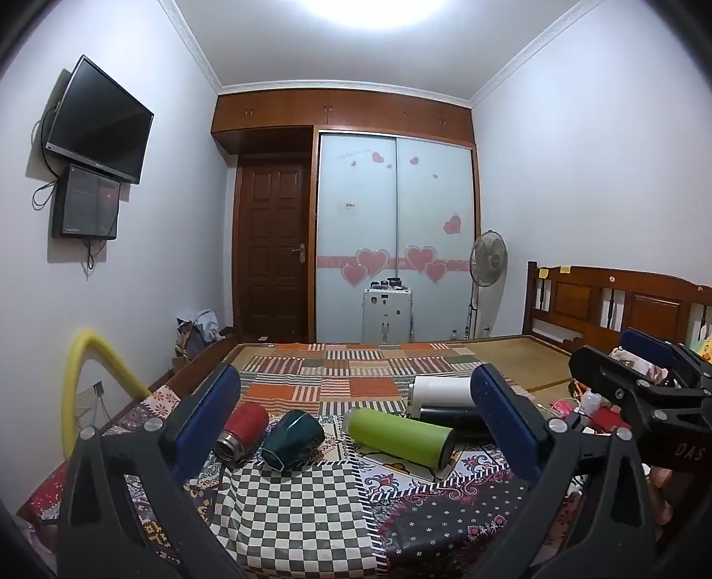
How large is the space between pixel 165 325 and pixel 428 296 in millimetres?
2147

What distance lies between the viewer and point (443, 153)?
91.27 inches

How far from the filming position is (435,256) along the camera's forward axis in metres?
2.407

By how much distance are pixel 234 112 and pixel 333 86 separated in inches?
37.99

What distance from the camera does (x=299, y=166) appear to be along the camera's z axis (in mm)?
2791

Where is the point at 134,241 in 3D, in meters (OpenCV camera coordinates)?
(-1.274, -0.274, 1.196)

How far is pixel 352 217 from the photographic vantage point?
7.633 ft

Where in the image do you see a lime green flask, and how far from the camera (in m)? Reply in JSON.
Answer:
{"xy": [399, 437], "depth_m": 0.359}

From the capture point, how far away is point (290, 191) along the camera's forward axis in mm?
2813

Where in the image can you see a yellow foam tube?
[72,379]

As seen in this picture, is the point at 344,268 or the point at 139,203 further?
the point at 344,268

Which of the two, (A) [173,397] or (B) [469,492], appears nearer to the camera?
(B) [469,492]

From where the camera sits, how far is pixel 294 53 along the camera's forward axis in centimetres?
159.0

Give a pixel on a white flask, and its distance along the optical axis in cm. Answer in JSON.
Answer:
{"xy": [441, 391], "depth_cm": 45.8}

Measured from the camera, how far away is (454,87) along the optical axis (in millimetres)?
2015

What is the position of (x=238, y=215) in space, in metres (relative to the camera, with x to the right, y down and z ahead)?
(-1.294, -0.807, 2.778)

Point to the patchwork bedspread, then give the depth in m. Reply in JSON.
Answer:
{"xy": [302, 506], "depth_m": 0.262}

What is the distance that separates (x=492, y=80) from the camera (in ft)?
5.643

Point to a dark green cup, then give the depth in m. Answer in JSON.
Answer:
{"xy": [294, 439], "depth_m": 0.338}

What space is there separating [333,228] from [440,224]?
3.177 feet

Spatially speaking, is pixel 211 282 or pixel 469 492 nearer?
pixel 469 492

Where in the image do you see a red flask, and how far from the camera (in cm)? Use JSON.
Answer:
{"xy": [242, 430], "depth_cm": 35.3}

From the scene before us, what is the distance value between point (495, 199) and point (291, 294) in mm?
2231
